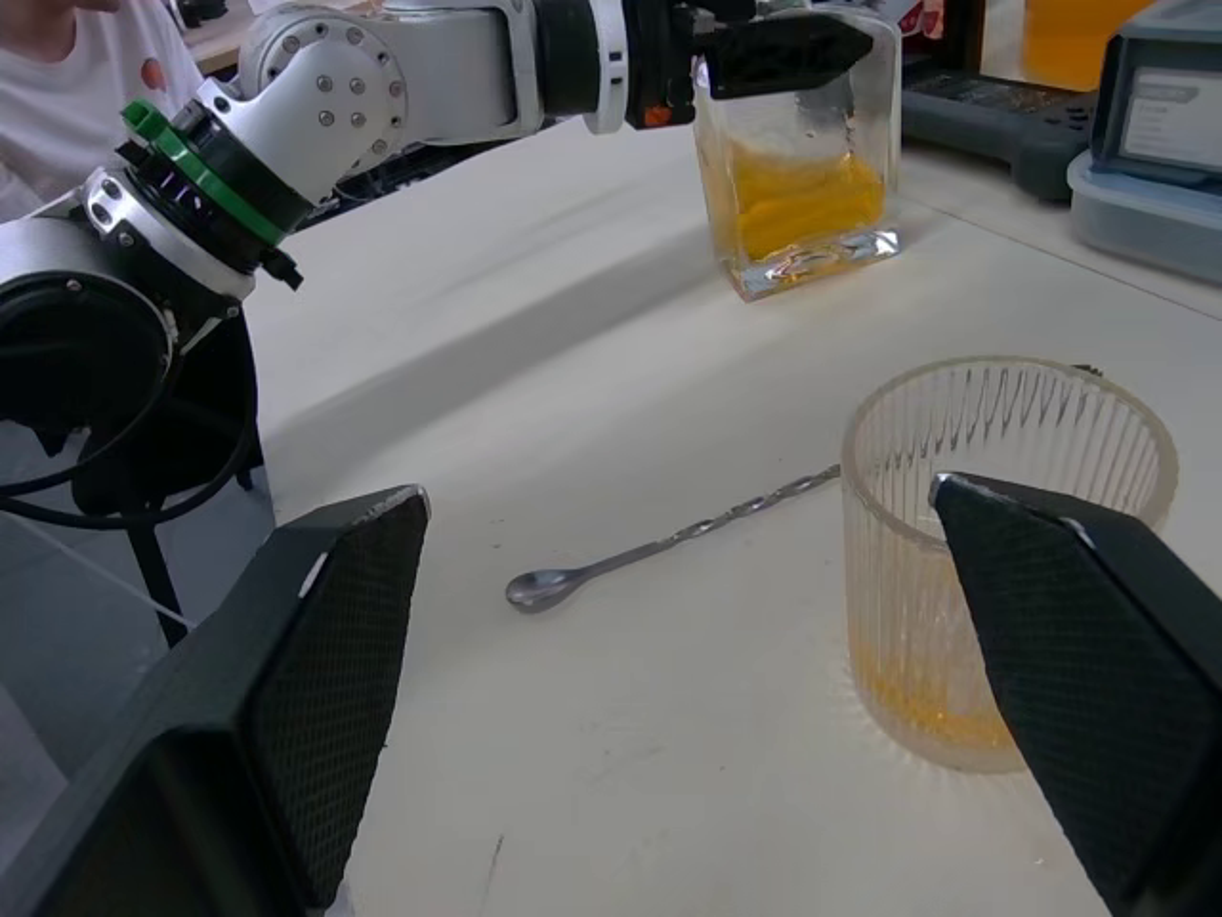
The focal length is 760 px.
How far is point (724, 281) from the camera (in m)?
0.424
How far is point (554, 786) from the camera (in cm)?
22.7
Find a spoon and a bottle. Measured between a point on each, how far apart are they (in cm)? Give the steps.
Spoon: at (541, 591), depth ≈ 28.5 cm
Bottle: at (799, 172), depth ≈ 36.8 cm
Difference in the image plane ≈ 22.3 cm
Depth difference = 36.8 - 28.5 = 8.3 cm
Distance = sqrt(difference in the image plane^2 + depth difference^2) = sqrt(22.3^2 + 8.3^2) = 23.8 cm
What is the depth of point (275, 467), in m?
0.381
